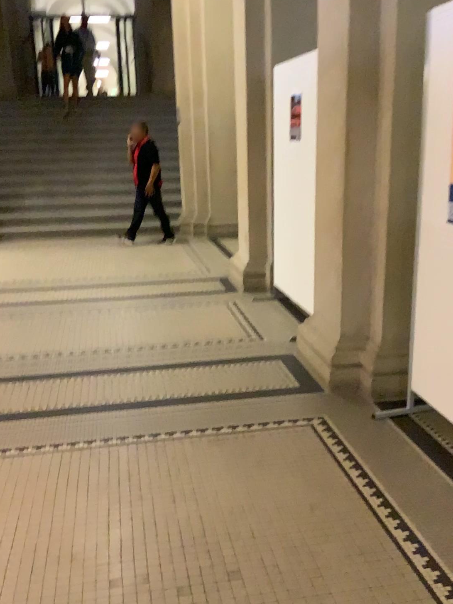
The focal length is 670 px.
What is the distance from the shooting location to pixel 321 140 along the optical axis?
3715mm

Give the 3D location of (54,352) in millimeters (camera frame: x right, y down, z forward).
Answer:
(-1188, 347, 4588)

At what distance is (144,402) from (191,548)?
1403 millimetres

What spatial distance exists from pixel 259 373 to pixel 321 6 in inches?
82.4

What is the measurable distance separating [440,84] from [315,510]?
1.86m

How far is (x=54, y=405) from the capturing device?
3.67 metres

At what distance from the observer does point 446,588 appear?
82.6 inches

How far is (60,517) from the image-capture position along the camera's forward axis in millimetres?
2605

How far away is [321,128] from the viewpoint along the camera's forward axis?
371 cm

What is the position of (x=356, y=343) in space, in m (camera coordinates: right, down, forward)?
(0.74, 0.23, 3.76)

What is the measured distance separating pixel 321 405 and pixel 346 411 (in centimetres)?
15

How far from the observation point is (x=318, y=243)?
3.84m

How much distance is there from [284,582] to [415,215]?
1.96 metres

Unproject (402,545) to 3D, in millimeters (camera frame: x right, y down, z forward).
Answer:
(632, 871, 2341)

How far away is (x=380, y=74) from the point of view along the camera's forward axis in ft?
11.2

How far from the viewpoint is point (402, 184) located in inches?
136

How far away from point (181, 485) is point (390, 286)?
1.59m

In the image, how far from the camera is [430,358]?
126 inches

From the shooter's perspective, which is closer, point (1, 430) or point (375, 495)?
point (375, 495)
